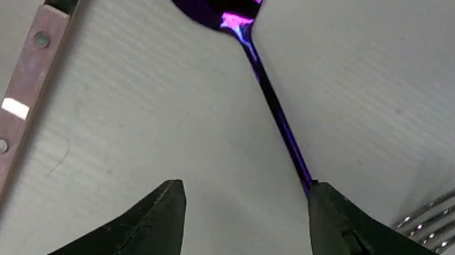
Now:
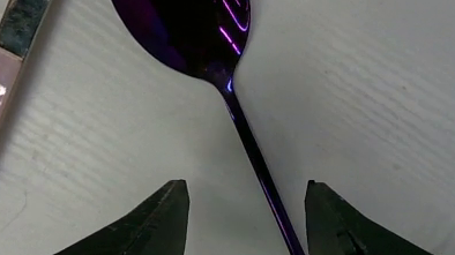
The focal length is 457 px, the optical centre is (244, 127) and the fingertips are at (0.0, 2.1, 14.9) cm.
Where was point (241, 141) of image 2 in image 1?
[260, 86]
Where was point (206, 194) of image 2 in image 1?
[227, 139]
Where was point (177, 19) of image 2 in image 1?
out of view
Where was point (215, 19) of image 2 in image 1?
out of view
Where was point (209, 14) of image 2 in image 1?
out of view
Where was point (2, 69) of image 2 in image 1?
[53, 25]
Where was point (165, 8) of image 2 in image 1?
out of view
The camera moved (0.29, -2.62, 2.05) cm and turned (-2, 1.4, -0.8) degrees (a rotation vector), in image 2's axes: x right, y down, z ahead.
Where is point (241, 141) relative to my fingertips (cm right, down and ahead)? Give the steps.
Match in image 1: (260, 86)
Lens distortion: small
With the camera's turn undone = (260, 86) rotated by (2, -1.4, 0.8) degrees = (250, 70)
Disparity in y = 70 - 141 = -71 px
Pixels from centre = 70 - 127 = -57 px
Depth = (focal length * move down - pixels from centre * move ahead) / disparity = (457 * (-2.62) - (-57) * 2.05) / (-71) = (-1197.34 - (-116.85)) / (-71) = -1080.49 / (-71) = 15.2 cm
Right of the camera = (x - centre x) * depth / focal length = (241 - 244) * 15.2 / 457 = -0.1 cm
Down from the camera = (y - centre y) * depth / focal length = (141 - 127) * 15.2 / 457 = 0.5 cm
Offset = (right, down, depth) - fingertips = (-0.1, 0.5, 15.2) - (0.0, 2.1, 14.9) = (-0.1, -1.6, 0.3) cm
Between the fingers? maybe
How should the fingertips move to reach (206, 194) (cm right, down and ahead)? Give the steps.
Match in image 1: (227, 139)
Lens distortion: small
With the camera's turn undone = (227, 139) rotated by (2, -1.4, 0.8) degrees = (216, 123)
Disparity in y = 123 - 194 = -71 px
Pixels from centre = 123 - 127 = -4 px
Depth = (focal length * move down - pixels from centre * move ahead) / disparity = (457 * (-2.62) - (-4) * 2.05) / (-71) = (-1197.34 - (-8.2)) / (-71) = -1189.14 / (-71) = 16.7 cm
Right of the camera = (x - centre x) * depth / focal length = (206 - 244) * 16.7 / 457 = -1.4 cm
Down from the camera = (y - centre y) * depth / focal length = (194 - 127) * 16.7 / 457 = 2.4 cm
Offset = (right, down, depth) - fingertips = (-1.4, 2.4, 16.7) - (0.0, 2.1, 14.9) = (-1.4, 0.3, 1.8) cm
Between the fingers? maybe
